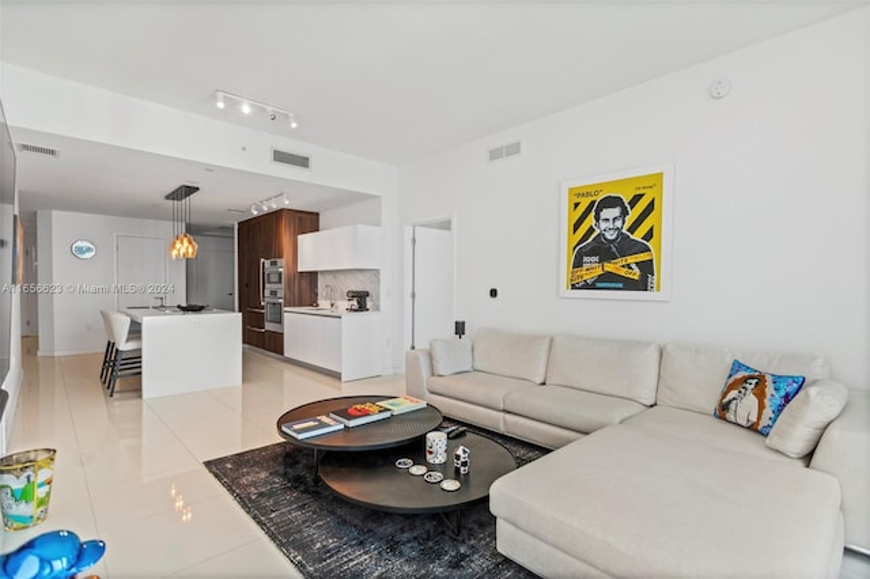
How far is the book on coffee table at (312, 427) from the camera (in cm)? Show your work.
Edges: (284, 433), (340, 422)
Physical size ≈ 35.1 cm
Size in pixels = √((340 − 284)² + (433 − 422)²) = 57 px
Focal length ≈ 430 px
Depth = focal length × physical size ÷ size in pixels = 430 × 35.1 ÷ 57 = 264.8 cm
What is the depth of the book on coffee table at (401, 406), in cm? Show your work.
Edges: (375, 403), (427, 405)
Physical size ≈ 37.1 cm
Size in pixels = √((427 − 375)² + (405 − 403)²) = 52 px
Depth = focal length × physical size ÷ size in pixels = 430 × 37.1 ÷ 52 = 306.8 cm
